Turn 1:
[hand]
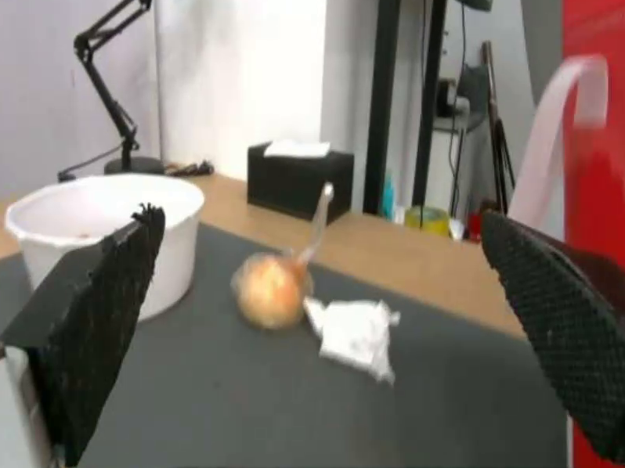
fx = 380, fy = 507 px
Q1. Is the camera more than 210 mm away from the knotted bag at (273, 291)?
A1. yep

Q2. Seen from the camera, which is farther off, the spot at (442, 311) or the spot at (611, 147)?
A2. the spot at (442, 311)

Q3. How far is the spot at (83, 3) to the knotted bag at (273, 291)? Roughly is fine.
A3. 1085 mm

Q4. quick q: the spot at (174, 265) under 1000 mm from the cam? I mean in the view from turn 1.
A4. yep

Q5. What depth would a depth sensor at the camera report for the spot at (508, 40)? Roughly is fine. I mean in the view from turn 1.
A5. 2508 mm

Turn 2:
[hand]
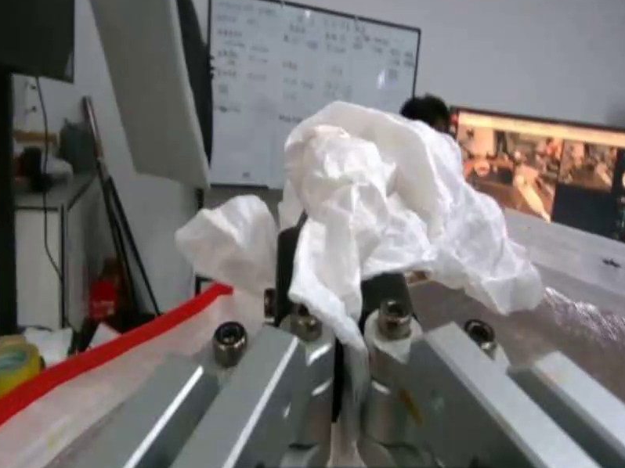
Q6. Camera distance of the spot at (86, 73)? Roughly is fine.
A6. 2310 mm

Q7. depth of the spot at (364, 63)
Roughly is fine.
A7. 2762 mm

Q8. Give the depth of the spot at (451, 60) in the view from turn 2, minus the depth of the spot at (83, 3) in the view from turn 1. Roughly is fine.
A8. 1915 mm

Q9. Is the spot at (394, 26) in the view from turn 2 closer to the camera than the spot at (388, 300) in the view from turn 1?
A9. nope

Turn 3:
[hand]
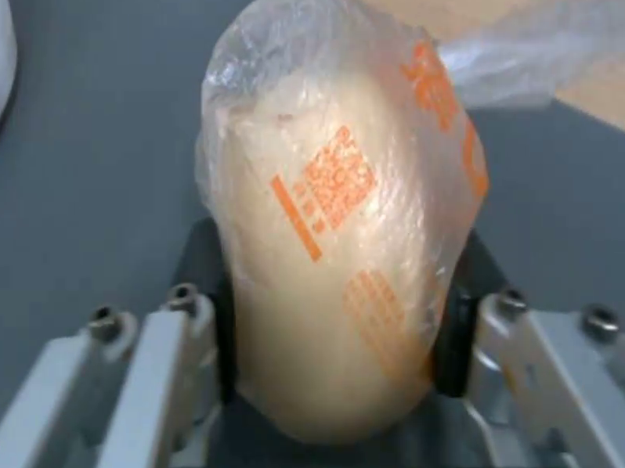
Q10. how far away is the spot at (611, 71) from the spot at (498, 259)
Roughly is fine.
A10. 149 mm

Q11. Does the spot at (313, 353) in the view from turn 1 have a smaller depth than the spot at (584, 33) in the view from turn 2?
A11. yep

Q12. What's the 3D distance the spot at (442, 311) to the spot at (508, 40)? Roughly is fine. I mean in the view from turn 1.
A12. 2486 mm

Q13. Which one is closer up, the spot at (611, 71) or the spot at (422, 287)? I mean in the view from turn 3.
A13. the spot at (422, 287)

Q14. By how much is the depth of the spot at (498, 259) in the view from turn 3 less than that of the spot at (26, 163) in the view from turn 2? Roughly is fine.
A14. 1453 mm

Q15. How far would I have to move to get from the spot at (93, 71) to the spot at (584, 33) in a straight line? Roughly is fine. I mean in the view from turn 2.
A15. 3903 mm

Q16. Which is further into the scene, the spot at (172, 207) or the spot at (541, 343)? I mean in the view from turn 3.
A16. the spot at (172, 207)

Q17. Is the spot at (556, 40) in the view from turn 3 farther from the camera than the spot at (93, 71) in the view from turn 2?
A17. nope

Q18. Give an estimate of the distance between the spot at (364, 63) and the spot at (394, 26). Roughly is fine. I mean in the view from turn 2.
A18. 306 mm

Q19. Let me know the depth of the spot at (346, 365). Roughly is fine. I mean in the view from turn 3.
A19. 92 mm

